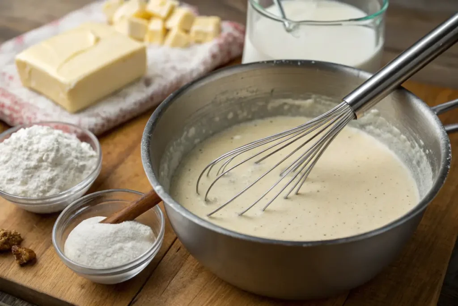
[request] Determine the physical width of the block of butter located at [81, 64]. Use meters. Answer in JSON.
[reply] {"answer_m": 0.067}
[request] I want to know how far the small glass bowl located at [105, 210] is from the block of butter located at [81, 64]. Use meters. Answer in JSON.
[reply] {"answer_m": 0.161}
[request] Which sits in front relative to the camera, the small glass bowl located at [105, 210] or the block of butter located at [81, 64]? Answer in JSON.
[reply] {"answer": "small glass bowl"}
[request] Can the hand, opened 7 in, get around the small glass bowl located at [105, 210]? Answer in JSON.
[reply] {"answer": true}
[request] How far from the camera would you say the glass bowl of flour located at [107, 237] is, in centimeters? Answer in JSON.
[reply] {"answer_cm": 54.5}
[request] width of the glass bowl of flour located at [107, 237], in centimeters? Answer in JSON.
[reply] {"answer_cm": 7.3}
